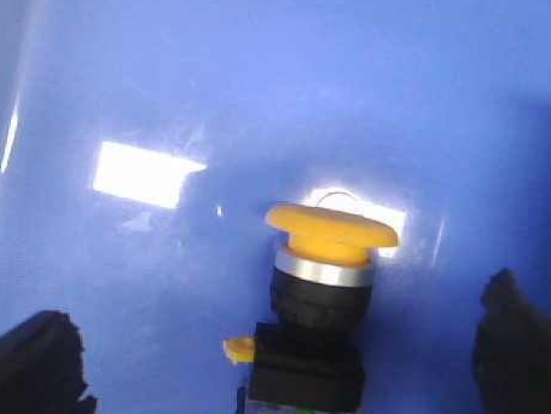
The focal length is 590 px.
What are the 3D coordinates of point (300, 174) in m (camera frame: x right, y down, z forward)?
(0.007, -0.010, 0.180)

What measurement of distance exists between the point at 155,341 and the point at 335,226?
7.1 centimetres

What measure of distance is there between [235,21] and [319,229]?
7.2cm

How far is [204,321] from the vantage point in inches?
7.12

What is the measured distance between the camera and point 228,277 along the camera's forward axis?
0.180 m

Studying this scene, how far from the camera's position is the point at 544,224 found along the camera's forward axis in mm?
181

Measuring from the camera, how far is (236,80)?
179 millimetres

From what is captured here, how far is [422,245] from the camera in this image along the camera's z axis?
0.180 meters

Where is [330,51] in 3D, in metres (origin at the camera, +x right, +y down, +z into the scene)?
(0.017, -0.047, 0.179)

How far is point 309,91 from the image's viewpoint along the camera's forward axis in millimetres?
179

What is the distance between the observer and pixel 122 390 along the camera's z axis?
0.181m

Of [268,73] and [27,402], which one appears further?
[268,73]

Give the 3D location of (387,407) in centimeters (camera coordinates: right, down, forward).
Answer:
(3.4, 6.1, 18.2)

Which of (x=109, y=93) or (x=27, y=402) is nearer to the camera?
(x=27, y=402)

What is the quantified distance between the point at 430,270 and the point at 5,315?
128 mm

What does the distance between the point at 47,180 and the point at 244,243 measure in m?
0.061

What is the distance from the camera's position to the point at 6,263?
0.179m

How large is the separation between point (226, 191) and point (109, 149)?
0.122 feet

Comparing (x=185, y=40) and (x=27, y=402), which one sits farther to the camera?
(x=185, y=40)

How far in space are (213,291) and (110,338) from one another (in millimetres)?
34

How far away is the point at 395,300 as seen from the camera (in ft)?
0.593
